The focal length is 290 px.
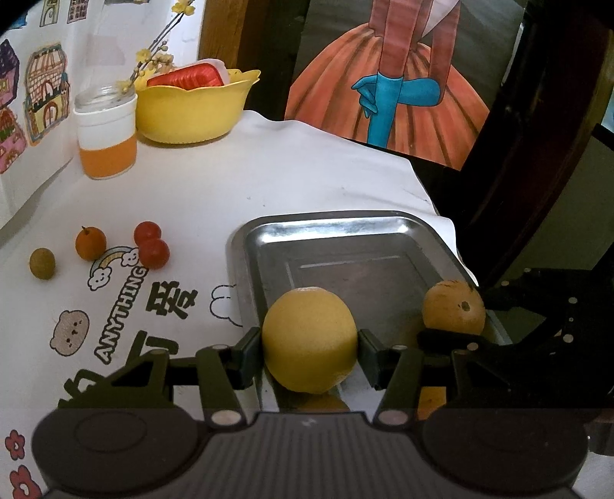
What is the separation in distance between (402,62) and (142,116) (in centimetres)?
64.7

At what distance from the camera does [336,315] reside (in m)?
0.14

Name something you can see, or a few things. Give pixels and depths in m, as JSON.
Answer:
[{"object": "lemon", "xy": [309, 340], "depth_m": 0.129}, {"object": "counter", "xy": [268, 172], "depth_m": 0.345}]

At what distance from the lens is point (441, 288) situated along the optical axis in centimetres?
18.9

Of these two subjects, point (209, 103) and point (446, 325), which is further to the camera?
point (209, 103)

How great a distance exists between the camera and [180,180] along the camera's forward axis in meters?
0.30

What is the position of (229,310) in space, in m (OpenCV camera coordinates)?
(-0.057, 0.031, 0.196)

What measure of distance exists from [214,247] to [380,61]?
2.227ft

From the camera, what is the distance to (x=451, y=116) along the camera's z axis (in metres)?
0.69

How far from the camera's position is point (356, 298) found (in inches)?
8.87

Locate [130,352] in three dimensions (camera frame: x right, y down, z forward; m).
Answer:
(-0.117, 0.056, 0.153)

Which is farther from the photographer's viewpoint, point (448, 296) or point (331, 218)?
point (331, 218)

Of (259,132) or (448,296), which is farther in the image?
(259,132)

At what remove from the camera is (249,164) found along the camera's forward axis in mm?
353

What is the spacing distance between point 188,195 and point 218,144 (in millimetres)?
146

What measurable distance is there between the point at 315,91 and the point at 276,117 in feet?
0.43

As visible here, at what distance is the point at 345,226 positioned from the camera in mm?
275

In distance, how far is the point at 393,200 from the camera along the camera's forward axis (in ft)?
1.21
